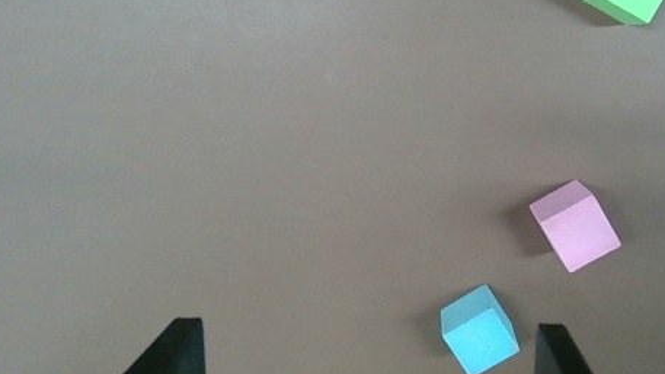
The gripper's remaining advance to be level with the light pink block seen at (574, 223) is 39.8 cm.
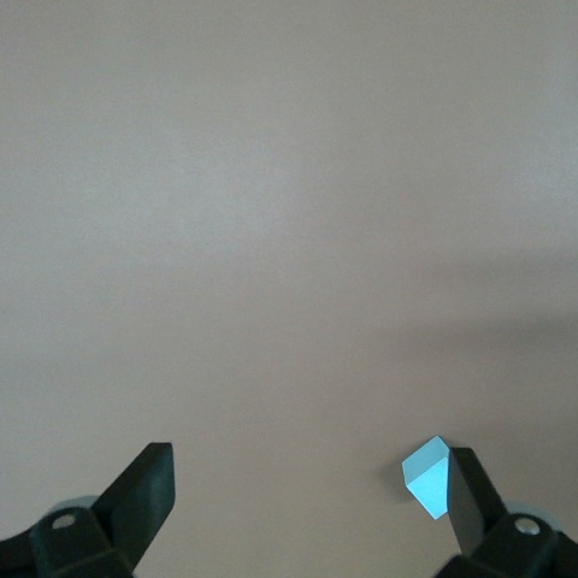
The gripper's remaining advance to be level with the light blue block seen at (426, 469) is 38.7 cm.
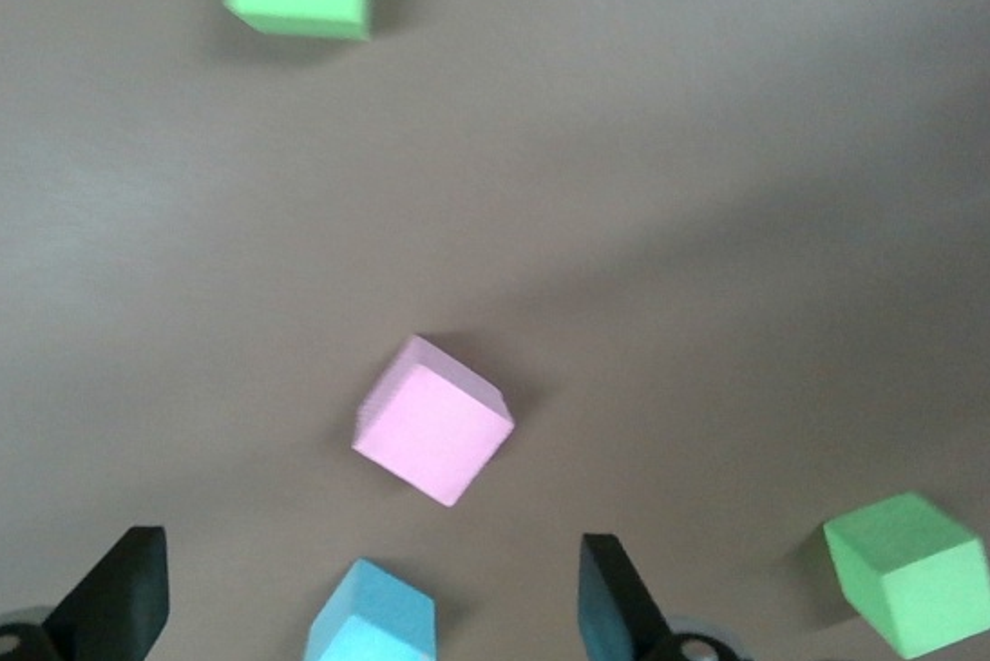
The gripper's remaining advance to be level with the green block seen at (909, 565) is 22.8 cm.
